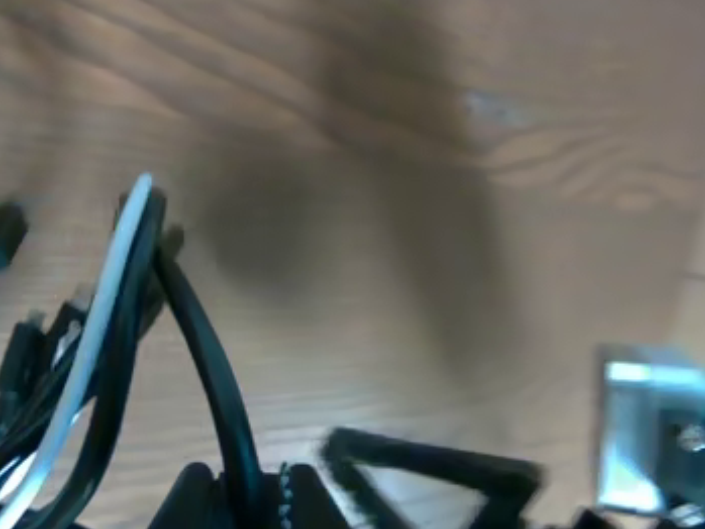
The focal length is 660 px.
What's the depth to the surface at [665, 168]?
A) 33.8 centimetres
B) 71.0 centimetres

B

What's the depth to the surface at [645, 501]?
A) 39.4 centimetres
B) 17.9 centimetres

B

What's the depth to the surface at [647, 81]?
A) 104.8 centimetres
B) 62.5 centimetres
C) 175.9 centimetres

B

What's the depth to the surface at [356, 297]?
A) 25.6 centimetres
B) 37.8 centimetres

B

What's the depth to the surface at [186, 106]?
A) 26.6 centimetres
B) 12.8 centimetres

A

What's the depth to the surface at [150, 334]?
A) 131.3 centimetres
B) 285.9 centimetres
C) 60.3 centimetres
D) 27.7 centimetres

D

